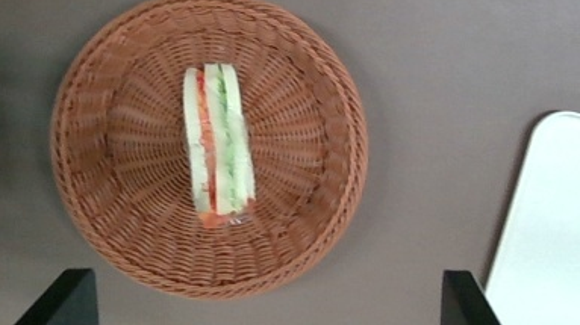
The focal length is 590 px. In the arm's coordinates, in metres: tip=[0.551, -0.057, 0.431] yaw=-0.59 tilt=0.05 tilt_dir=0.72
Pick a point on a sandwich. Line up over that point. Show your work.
Sandwich: at (218, 144)
Spot straight below the gripper: (297, 94)
Offset right in the image ≈ -0.068 m
Offset up in the image ≈ -0.033 m
Image right, in the arm's axes = (cos(yaw), sin(yaw)) = (cos(-0.59), sin(-0.59)) = (0.831, -0.556)
Image up, in the arm's axes = (-sin(yaw), cos(yaw)) = (0.556, 0.831)
Move = offset right * image right + offset up * image up = -0.068 * (0.831, -0.556) + (-0.033) * (0.556, 0.831) = (-0.075, 0.010) m
Target = tip + move = (0.551, -0.057) + (-0.075, 0.010) = (0.476, -0.047) m
Length of the move = sqrt((-0.075)^2 + 0.010^2) = 0.076 m
Lined up before the move (within 0.02 m)? 0.076 >= 0.02, so no
